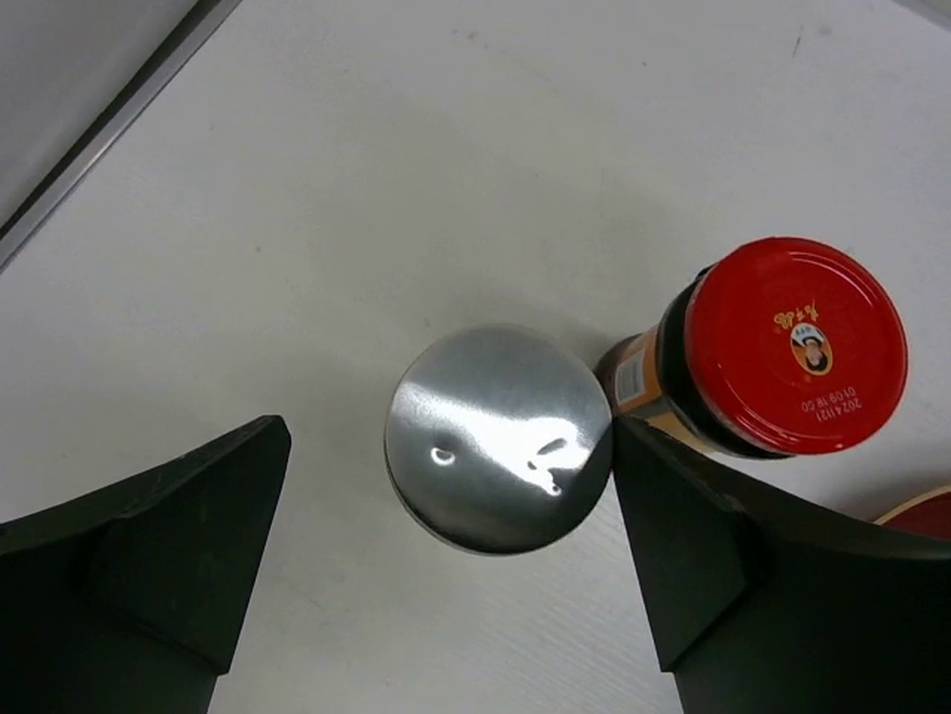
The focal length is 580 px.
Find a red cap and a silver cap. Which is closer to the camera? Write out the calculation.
Red cap: pixel (797, 350), depth ≈ 16.6 cm
Silver cap: pixel (497, 438), depth ≈ 13.2 cm
Comparison: 13.2 < 16.6
Answer: silver cap
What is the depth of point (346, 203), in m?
0.314
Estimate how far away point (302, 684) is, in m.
0.264
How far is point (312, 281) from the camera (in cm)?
30.4
